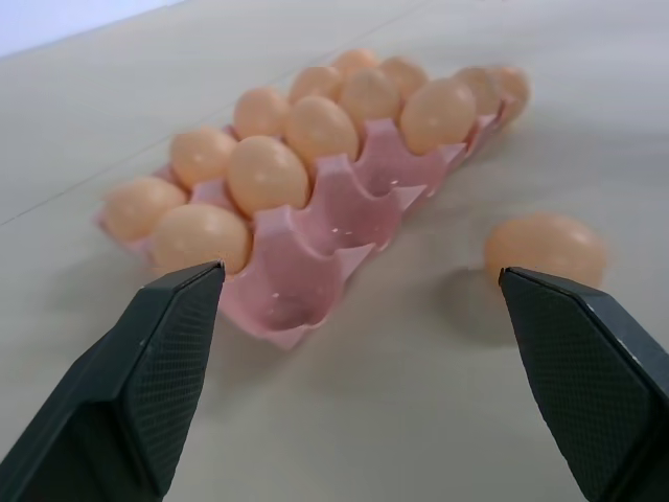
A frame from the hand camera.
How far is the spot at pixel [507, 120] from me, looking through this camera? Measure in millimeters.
approx. 261 mm
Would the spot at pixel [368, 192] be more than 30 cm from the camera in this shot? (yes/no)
no
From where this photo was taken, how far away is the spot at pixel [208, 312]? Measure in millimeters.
approx. 94 mm
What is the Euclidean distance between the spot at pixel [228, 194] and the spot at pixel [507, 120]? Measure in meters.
approx. 0.183 m
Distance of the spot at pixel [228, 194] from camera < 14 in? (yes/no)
yes
